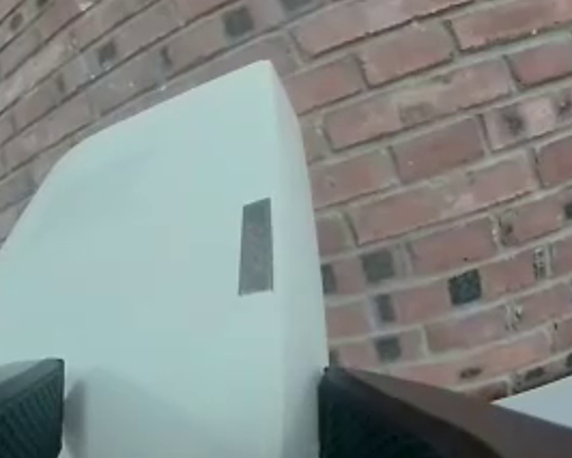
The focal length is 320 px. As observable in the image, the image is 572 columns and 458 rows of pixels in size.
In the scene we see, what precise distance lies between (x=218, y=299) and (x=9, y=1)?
0.725 meters

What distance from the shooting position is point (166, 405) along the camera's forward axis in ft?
0.267

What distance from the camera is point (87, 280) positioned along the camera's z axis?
4.23 inches

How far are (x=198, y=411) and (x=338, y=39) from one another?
1.344ft

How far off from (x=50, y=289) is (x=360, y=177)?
35.8 centimetres

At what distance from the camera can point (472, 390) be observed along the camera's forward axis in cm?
44.4

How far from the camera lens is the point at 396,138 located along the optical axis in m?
0.389

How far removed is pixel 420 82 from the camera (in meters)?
0.372

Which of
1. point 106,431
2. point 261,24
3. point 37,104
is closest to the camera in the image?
point 106,431

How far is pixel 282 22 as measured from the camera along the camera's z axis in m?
0.371

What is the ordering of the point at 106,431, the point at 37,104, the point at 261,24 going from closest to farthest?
the point at 106,431 < the point at 261,24 < the point at 37,104

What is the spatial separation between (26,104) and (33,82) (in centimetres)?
4.2

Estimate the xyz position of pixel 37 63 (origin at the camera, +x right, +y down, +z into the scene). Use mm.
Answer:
(-410, -292, 411)

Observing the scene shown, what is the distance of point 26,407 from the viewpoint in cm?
5.9

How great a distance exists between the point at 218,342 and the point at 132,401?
1.27 inches

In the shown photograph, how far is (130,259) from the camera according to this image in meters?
0.109

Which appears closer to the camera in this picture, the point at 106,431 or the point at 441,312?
the point at 106,431

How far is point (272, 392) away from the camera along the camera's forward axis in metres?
0.079

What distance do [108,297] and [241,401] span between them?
6.0cm

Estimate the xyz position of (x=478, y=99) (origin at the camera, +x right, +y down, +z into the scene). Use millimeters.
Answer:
(235, -147, 369)

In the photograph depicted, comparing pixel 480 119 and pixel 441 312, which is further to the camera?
pixel 441 312

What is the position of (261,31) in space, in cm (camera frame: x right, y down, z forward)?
(-2.0, -24.8, 37.5)
